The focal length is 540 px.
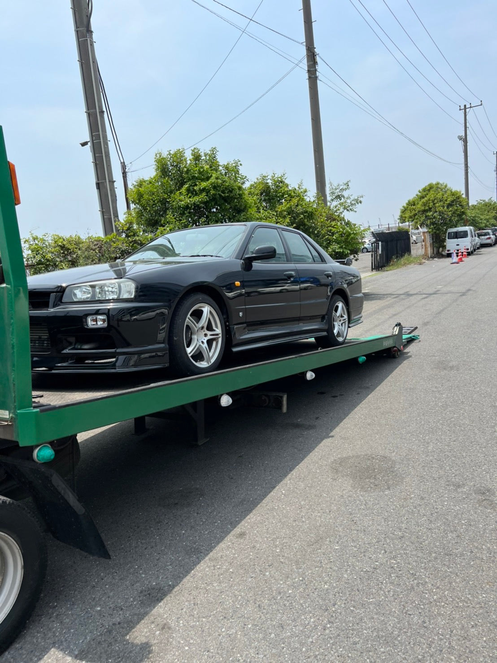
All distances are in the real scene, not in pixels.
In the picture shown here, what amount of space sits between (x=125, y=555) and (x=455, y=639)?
72.7 inches

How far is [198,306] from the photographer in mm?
4062

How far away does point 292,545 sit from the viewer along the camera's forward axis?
3.19 meters

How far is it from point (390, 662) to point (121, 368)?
219cm

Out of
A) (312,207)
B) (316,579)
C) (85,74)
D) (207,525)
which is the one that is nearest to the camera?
(316,579)

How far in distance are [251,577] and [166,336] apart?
164cm

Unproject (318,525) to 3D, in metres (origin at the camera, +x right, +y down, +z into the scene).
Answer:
(0.44, 1.22, 3.42)

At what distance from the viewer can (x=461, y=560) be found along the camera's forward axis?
9.66 feet

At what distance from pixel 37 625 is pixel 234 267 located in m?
2.94

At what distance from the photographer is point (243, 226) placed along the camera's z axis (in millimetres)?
5297

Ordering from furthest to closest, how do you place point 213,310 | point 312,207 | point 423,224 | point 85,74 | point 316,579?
point 423,224
point 312,207
point 85,74
point 213,310
point 316,579

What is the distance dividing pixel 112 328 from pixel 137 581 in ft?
4.91

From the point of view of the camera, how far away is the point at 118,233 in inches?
418

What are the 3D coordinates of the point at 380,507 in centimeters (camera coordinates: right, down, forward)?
(87, 116, 359)

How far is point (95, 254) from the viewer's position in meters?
10.4

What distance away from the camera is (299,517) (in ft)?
11.6

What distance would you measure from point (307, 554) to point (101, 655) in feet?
4.00

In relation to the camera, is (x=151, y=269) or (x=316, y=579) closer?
(x=316, y=579)

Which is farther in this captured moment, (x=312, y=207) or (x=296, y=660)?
(x=312, y=207)

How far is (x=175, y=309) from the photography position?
3859 mm

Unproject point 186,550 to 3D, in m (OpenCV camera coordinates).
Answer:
(-0.37, 1.30, 3.22)

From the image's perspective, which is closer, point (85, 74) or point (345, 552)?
point (345, 552)

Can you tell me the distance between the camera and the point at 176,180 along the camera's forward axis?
10727 millimetres
